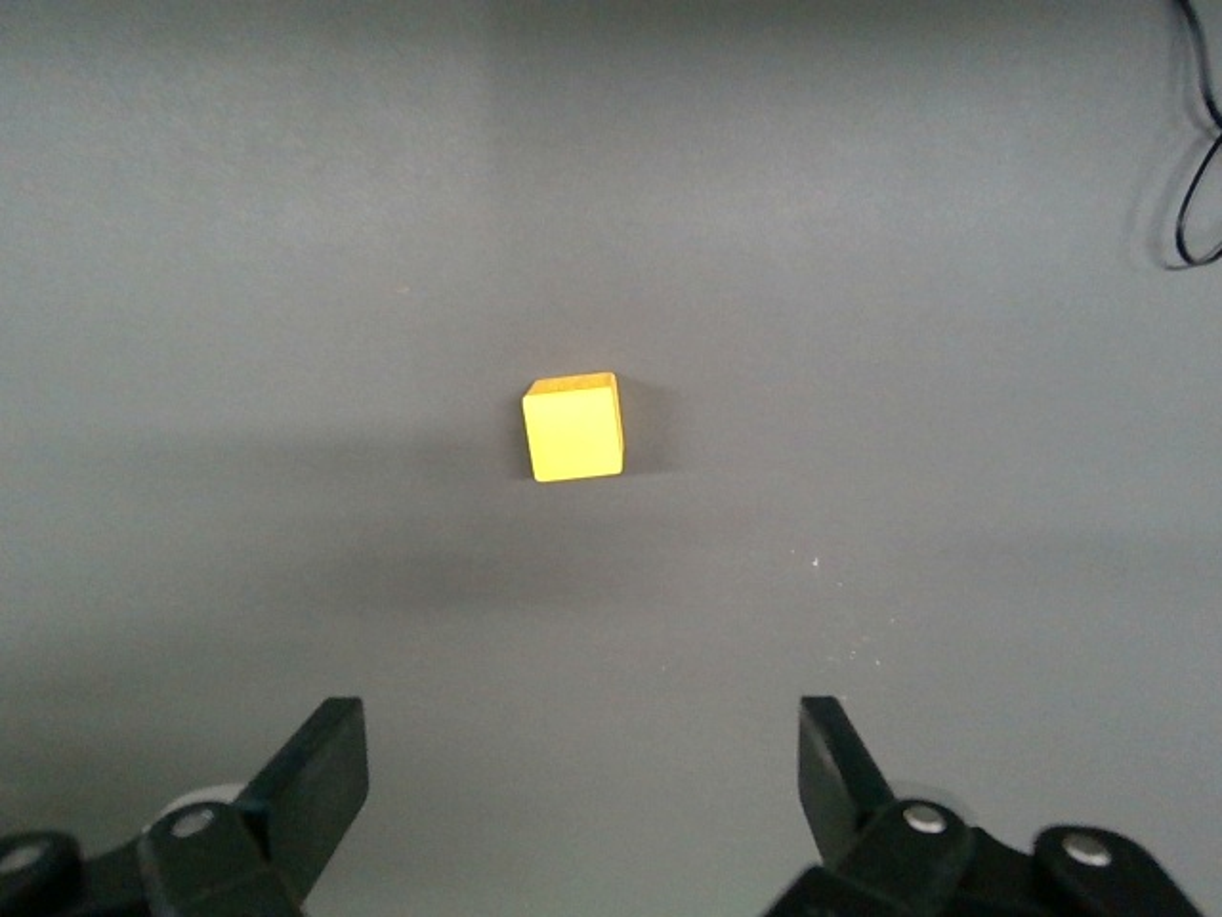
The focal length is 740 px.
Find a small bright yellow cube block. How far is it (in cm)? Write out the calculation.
Pixel: (575, 430)
Opposite edges: (528, 432), (619, 422)
Apparent size = √((619 − 528)² + (432 − 422)²) = 92 px
Physical size ≈ 5.1 cm
Depth = focal length × physical size ÷ apparent size = 740 × 5.1 ÷ 92 = 41.0 cm
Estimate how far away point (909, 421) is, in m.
0.458
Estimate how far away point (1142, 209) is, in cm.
42.2
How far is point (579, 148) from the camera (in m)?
0.419
